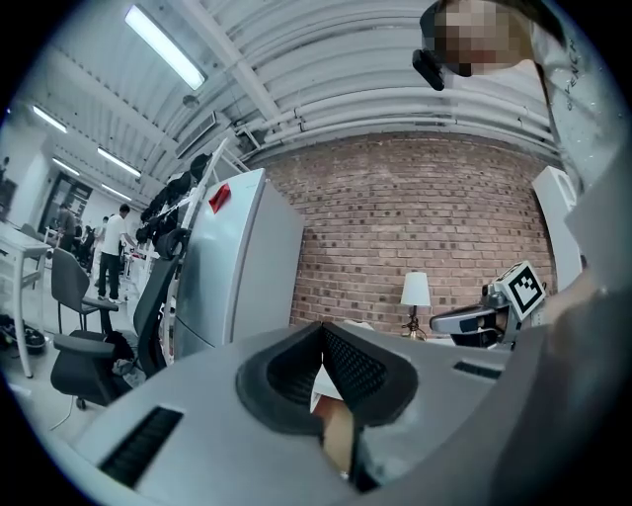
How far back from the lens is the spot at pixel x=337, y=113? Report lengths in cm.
113.3 cm
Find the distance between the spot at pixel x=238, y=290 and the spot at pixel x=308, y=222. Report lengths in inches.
31.0 in
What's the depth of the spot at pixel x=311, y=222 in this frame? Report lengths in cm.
119.2 cm
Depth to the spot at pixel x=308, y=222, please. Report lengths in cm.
120.2 cm
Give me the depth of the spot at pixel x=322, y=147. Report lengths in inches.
56.1 in
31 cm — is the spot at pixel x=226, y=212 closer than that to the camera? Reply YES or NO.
NO
